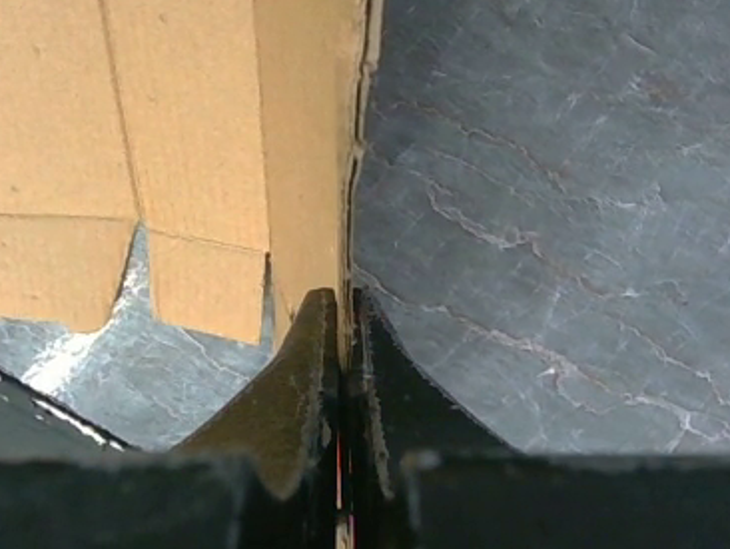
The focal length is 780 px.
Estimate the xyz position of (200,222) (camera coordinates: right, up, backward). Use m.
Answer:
(-0.057, 0.018, -0.270)

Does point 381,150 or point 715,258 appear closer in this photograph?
point 381,150

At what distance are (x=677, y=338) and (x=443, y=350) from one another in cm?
8.9

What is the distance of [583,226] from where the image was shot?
0.27 metres

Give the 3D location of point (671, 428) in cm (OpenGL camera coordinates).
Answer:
(12.6, -6.3, -32.8)

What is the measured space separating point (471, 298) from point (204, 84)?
12.4 cm

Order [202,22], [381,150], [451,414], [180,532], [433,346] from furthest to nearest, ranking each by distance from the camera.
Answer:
[433,346] > [381,150] > [202,22] > [451,414] > [180,532]

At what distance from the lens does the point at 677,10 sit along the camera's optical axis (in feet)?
0.74

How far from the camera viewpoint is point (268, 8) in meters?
0.21

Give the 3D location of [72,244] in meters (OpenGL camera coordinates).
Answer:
(-0.105, 0.011, -0.279)

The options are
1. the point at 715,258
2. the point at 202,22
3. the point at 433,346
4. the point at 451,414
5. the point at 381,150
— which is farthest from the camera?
the point at 433,346

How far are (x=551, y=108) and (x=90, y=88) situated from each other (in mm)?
146

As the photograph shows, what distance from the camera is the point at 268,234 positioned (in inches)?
10.65

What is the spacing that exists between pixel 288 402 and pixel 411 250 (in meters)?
0.19

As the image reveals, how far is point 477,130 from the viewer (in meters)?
0.25

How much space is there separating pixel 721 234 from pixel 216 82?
0.18 metres

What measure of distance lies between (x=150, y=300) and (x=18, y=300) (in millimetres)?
52

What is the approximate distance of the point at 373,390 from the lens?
0.319ft

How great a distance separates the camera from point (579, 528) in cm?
3.3

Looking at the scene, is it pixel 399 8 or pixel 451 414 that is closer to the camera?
pixel 451 414

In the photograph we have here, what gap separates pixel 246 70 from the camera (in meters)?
0.23

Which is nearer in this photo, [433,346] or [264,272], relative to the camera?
[264,272]

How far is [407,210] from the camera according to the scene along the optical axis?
269 mm
